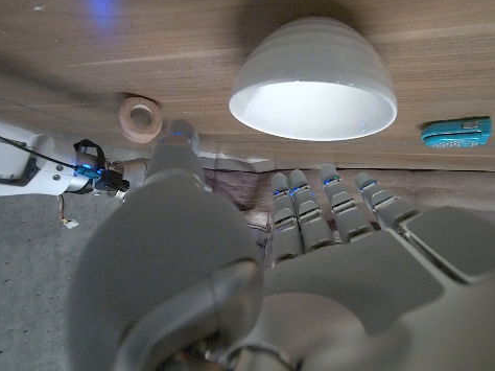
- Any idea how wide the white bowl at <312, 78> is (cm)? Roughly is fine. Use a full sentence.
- The physical width of the white bowl at <312, 78> comes out to 11 cm.
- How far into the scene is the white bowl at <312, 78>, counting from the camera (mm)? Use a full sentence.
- Relative to the camera, the white bowl at <312, 78> sits at a depth of 137 mm.
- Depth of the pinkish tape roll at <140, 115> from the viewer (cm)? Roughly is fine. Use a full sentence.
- The range from the camera to the pinkish tape roll at <140, 115> is 38 cm.
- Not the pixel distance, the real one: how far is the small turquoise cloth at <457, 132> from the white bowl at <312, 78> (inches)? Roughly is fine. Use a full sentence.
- The distance of the small turquoise cloth at <457, 132> from the white bowl at <312, 78> is about 12 in.
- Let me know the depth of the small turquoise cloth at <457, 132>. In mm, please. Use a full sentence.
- Looking through the camera, the small turquoise cloth at <457, 132> is about 340 mm away.
